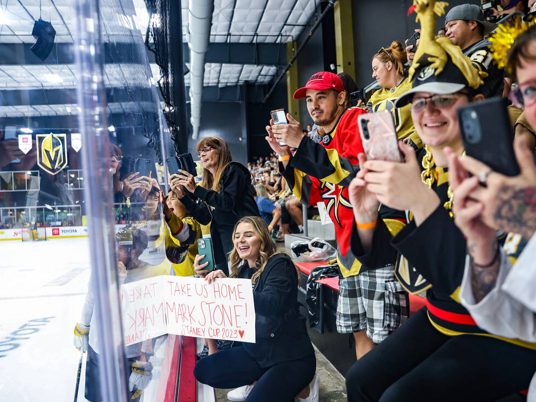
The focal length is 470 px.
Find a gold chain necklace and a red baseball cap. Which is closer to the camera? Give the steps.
Gold chain necklace: pixel (431, 178), depth ~ 130.6 cm
Red baseball cap: pixel (320, 83), depth ~ 217.6 cm
Comparison: 130.6 < 217.6
Answer: gold chain necklace
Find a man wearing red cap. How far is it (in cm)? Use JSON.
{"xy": [333, 191], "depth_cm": 212.1}
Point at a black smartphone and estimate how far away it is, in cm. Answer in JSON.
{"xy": [488, 134], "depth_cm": 83.5}
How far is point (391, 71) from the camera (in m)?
2.90
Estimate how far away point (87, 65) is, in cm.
95.0
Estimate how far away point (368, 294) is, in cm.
196.6
